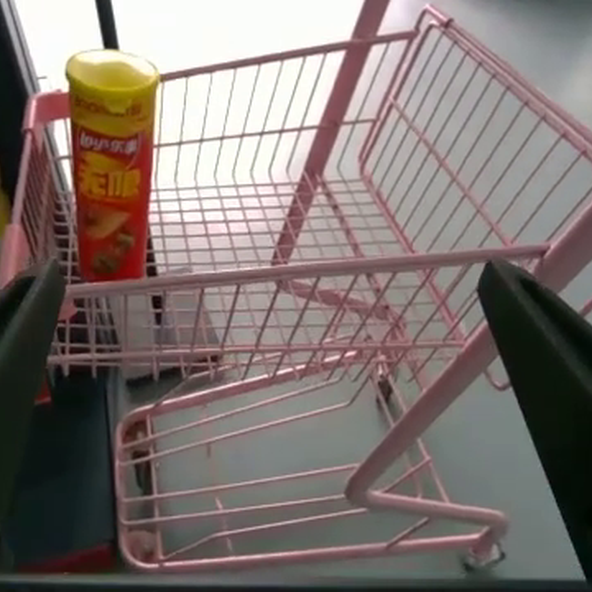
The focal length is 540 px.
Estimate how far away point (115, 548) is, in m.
0.856
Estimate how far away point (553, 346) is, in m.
0.092
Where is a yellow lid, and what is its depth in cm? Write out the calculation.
Location: (106, 71)
Edges: (66, 68), (158, 75)
Span in the image = sqrt((158 - 66)^2 + (75 - 68)^2) = 92 px
Physical span ≈ 6.6 cm
Depth = focal length * physical span / span in the image = 540 * 6.6 / 92 = 38.7 cm
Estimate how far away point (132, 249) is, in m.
0.499
